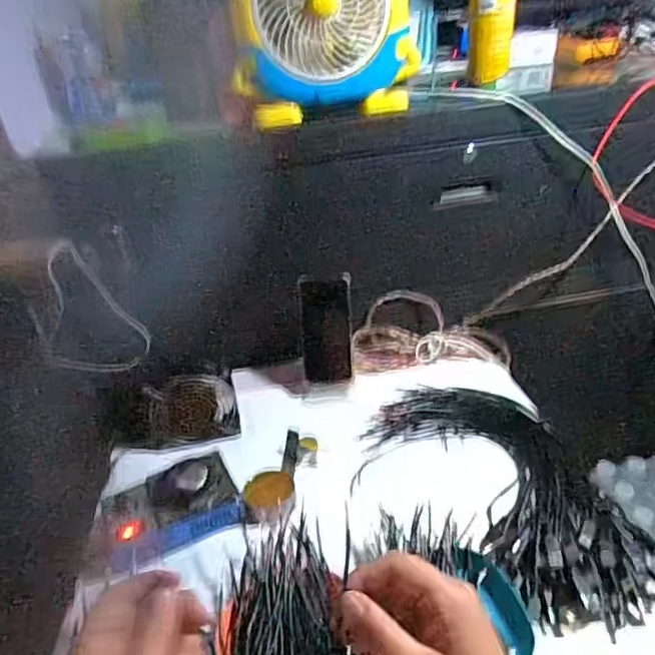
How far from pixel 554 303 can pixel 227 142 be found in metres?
0.600

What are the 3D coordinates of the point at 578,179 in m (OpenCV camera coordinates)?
(0.383, -0.226, 0.857)

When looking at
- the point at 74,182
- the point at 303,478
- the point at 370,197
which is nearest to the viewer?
the point at 303,478

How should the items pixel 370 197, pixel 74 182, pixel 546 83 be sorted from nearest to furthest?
pixel 74 182 → pixel 370 197 → pixel 546 83

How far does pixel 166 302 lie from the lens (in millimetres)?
874

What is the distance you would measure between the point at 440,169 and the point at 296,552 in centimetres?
58.6

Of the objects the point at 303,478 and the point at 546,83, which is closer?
the point at 303,478

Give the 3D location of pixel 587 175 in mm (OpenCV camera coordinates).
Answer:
(395, -231, 854)

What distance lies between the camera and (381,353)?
3.091 feet

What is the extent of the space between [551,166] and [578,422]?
1.545 ft

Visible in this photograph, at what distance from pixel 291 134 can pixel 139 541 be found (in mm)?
577

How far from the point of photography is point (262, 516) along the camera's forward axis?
612 millimetres

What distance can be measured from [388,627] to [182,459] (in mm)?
454

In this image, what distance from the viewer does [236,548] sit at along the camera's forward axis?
1.932ft

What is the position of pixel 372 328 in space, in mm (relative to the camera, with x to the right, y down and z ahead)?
(74, 1, 936)

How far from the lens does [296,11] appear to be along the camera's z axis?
29.32 inches

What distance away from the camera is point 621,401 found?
104.0cm

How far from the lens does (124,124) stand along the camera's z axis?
823 mm

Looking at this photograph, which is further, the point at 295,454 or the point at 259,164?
the point at 259,164

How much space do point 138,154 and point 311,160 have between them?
0.830 ft

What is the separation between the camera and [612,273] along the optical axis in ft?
3.107

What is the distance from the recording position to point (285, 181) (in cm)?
84.7
